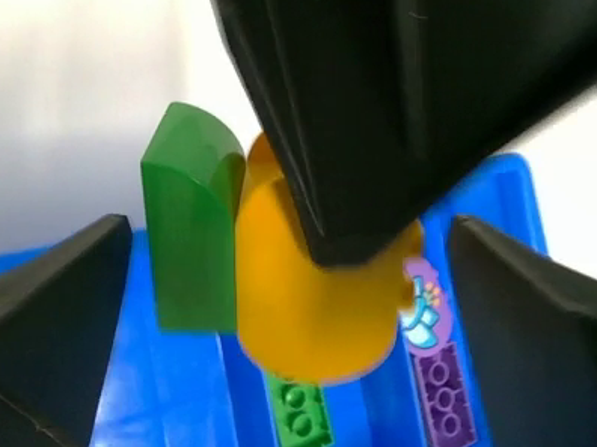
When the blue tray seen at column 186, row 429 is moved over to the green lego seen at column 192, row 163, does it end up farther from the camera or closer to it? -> closer
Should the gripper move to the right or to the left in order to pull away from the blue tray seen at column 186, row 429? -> right
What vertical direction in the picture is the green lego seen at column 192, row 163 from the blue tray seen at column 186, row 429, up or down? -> up
